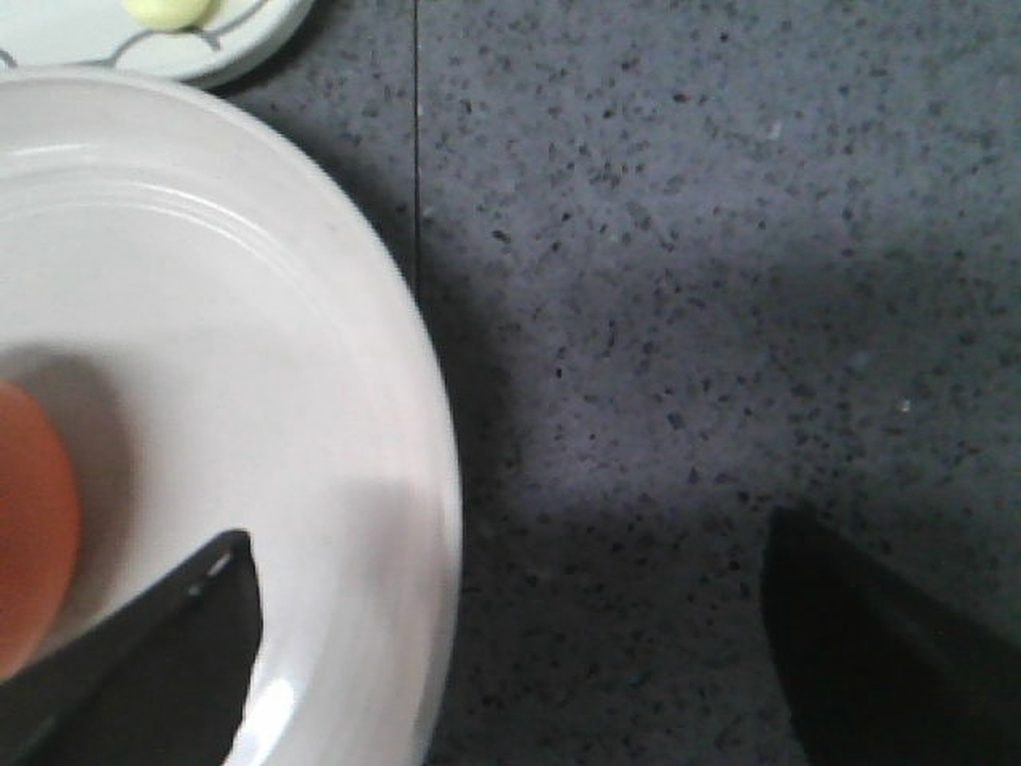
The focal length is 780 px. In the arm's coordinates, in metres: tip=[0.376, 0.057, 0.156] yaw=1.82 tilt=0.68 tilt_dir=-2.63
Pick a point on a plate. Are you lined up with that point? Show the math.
Plate: at (211, 323)
Spot straight below the gripper: (565, 585)
Gap right in the picture ≈ -0.074 m
Gap up in the picture ≈ 0.056 m
Picture right, in the arm's axes = (cos(yaw), sin(yaw)) = (cos(1.82), sin(1.82)) = (-0.247, 0.969)
Picture up, in the arm's axes = (-sin(yaw), cos(yaw)) = (-0.969, -0.247)
Move = gap right × picture right + gap up × picture up = -0.074 × (-0.247, 0.969) + 0.056 × (-0.969, -0.247) = (-0.036, -0.086) m
Target = tip + move = (0.376, 0.057) + (-0.036, -0.086) = (0.340, -0.029) m
Length of the move = √((-0.036)² + (-0.086)²) = 0.093 m
Lined up (within 0.02 m)? 0.093 ≥ 0.02, so no
